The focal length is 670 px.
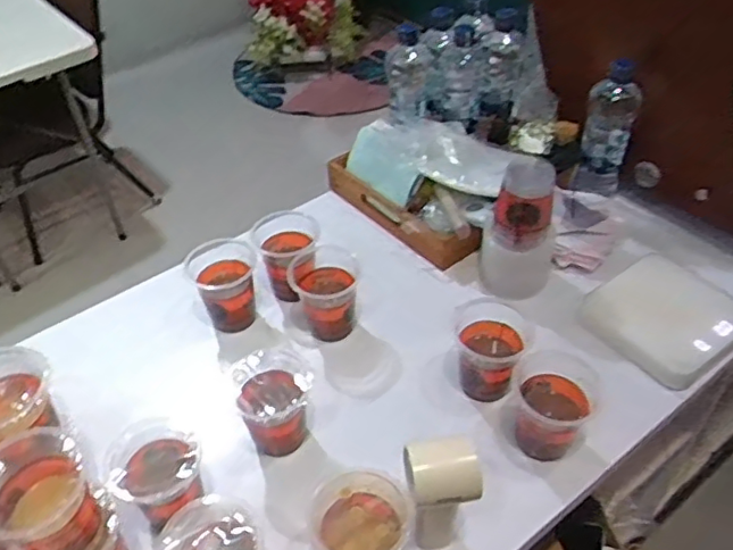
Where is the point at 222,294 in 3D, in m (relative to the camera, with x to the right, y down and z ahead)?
(-0.178, 0.025, 0.819)

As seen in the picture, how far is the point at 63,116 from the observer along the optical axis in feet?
6.790

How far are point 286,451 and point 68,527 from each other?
0.261 metres

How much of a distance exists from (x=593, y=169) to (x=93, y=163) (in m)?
1.804

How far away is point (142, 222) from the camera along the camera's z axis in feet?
7.616

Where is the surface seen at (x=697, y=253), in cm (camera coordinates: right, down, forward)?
(45.9, -2.9, 93.9)

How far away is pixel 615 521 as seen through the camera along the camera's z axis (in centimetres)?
107.5

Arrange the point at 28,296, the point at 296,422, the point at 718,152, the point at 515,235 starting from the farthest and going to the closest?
the point at 28,296 > the point at 718,152 > the point at 515,235 > the point at 296,422

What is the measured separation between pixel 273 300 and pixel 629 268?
1.567ft

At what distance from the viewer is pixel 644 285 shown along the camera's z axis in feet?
2.896

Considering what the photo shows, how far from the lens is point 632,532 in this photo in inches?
42.34

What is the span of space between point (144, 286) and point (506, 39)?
0.626 m

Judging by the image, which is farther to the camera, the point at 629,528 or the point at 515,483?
the point at 629,528

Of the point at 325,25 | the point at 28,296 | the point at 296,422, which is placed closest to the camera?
the point at 296,422

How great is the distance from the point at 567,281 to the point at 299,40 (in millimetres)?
2157

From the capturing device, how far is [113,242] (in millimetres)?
2320

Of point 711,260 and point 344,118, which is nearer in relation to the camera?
point 711,260

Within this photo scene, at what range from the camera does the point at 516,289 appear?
0.921 m

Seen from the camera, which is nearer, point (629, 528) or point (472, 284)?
point (472, 284)

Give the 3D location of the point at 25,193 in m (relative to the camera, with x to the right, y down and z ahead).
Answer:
(-1.148, -0.273, 2.225)

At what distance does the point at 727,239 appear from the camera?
922 millimetres

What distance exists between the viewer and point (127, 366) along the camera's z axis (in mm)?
920

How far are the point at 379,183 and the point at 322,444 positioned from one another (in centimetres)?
40.2
